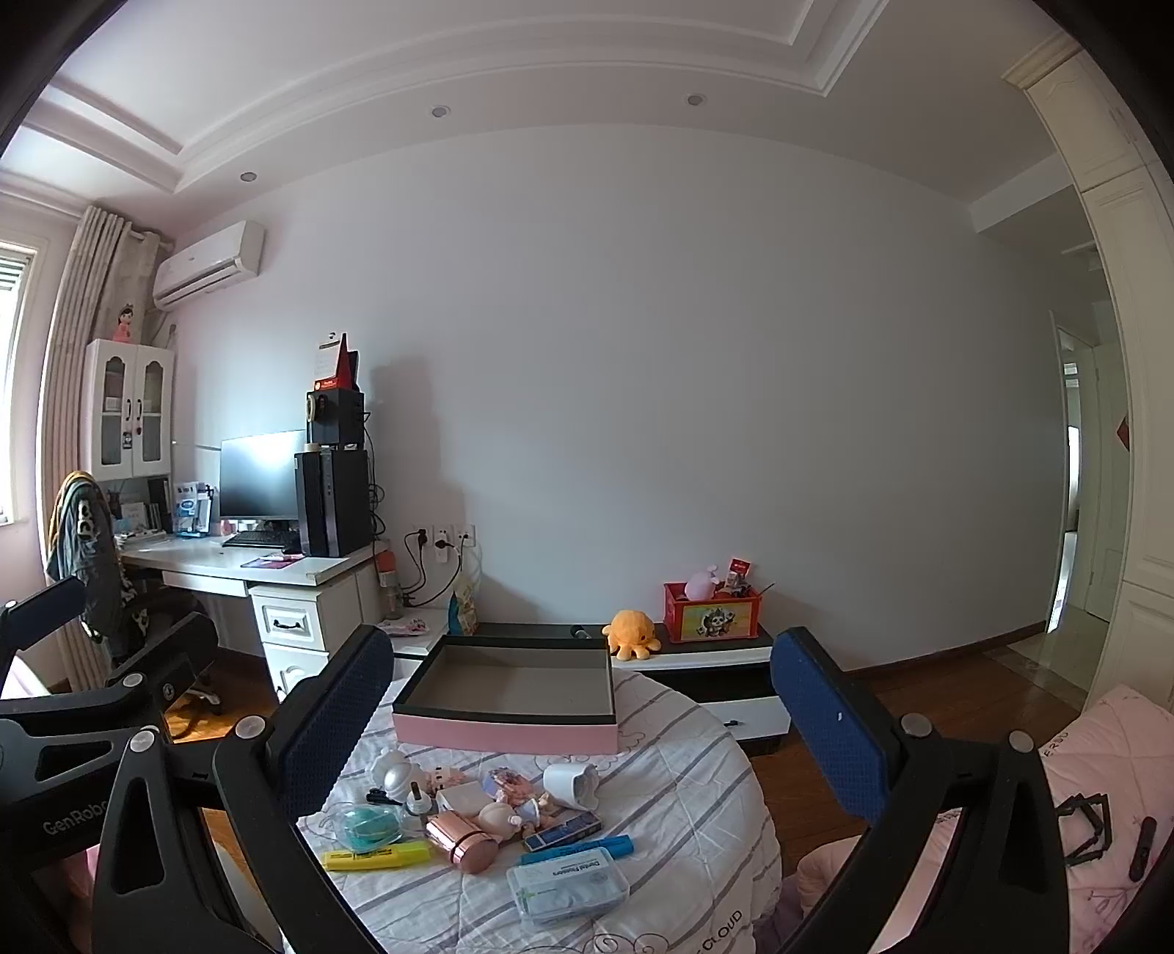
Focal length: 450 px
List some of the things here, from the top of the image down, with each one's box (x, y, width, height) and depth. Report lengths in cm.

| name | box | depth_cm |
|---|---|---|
| computer monitor | [219, 430, 86, 91] | 155.3 |
| black computer tower | [295, 448, 77, 109] | 138.5 |
| red toy box | [663, 583, 99, 59] | 150.8 |
| orange plush toy | [602, 610, 59, 51] | 143.6 |
| pink cardboard box | [392, 635, 227, 120] | 63.3 |
| white cup | [543, 762, 56, 49] | 39.0 |
| clear plastic case | [327, 803, 76, 50] | 30.2 |
| rose gold cylinder | [425, 812, 73, 62] | 29.5 |
| blue marker | [518, 835, 116, 30] | 32.5 |
| yellow highlighter | [320, 841, 111, 30] | 28.9 |

